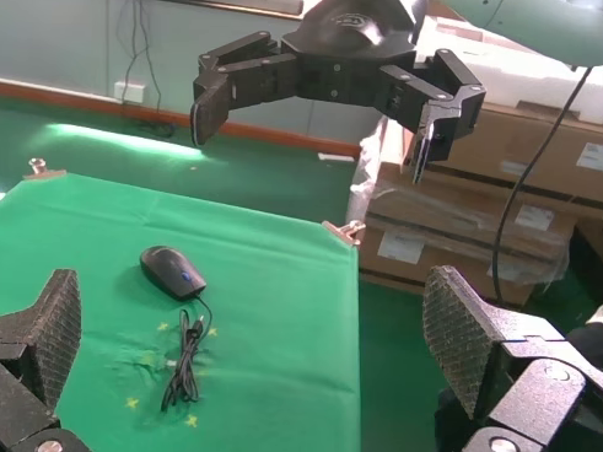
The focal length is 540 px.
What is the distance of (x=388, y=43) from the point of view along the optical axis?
1.054 ft

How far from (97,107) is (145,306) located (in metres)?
2.626

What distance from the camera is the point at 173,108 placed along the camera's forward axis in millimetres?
2959

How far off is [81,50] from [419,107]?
298.3cm

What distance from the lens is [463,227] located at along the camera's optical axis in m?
1.858

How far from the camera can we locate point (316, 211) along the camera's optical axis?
7.966 feet

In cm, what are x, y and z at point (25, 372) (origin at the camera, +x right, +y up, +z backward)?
(-5.9, -3.2, -10.6)

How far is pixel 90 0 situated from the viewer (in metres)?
2.712

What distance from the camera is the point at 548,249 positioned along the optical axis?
186.6 centimetres

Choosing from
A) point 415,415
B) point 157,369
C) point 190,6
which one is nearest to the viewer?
point 157,369

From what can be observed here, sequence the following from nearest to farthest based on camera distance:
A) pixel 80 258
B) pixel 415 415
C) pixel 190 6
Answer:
pixel 80 258
pixel 415 415
pixel 190 6

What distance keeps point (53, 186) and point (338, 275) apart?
1.698ft

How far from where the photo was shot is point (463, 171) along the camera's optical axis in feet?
5.810

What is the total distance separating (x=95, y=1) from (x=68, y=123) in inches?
25.77

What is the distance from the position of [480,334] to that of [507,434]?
4.2 cm

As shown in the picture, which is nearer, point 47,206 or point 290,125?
point 47,206

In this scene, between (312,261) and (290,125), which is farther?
(290,125)

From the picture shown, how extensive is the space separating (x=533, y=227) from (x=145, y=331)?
1.522 m

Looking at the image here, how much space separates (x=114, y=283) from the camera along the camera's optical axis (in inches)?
27.39

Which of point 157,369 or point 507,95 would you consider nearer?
point 157,369

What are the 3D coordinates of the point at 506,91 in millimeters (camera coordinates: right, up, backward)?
(606, 402, -1743)

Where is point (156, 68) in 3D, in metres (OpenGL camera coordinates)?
(-0.790, 0.857, -2.863)

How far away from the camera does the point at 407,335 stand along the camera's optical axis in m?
1.812
